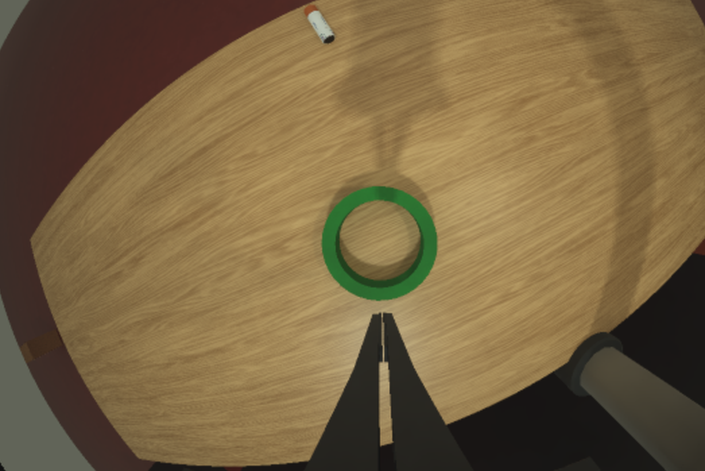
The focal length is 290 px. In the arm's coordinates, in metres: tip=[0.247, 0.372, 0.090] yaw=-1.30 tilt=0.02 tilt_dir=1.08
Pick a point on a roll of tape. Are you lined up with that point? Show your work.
Roll of tape: at (374, 285)
Where the gripper would land: (382, 270)
Offset right in the picture ≈ -0.008 m
Offset up in the picture ≈ -0.009 m
Picture right, in the arm's axes = (cos(yaw), sin(yaw)) = (cos(-1.30), sin(-1.30)) = (0.267, -0.964)
Picture up, in the arm's axes = (-sin(yaw), cos(yaw)) = (0.964, 0.267)
Move = offset right × picture right + offset up × picture up = -0.008 × (0.267, -0.964) + (-0.009) × (0.964, 0.267) = (-0.011, 0.005) m
Target = tip + move = (0.247, 0.372) + (-0.011, 0.005) = (0.236, 0.377) m
Distance to move = √((-0.011)² + 0.005²) = 0.012 m
Lined up (within 0.02 m)? 0.012 < 0.02, so yes
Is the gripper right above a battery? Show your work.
Battery: at (320, 24)
Where the gripper would land: (382, 270)
Offset right in the picture ≈ -0.060 m
Offset up in the picture ≈ 0.243 m
Picture right, in the arm's axes = (cos(yaw), sin(yaw)) = (cos(-1.30), sin(-1.30)) = (0.267, -0.964)
Picture up, in the arm's axes = (-sin(yaw), cos(yaw)) = (0.964, 0.267)
Move = offset right × picture right + offset up × picture up = -0.060 × (0.267, -0.964) + 0.243 × (0.964, 0.267) = (0.218, 0.123) m
Target = tip + move = (0.247, 0.372) + (0.218, 0.123) = (0.465, 0.495) m
Distance to move = √(0.218² + 0.123²) = 0.250 m
Lined up (within 0.02 m)? 0.250 ≥ 0.02, so no
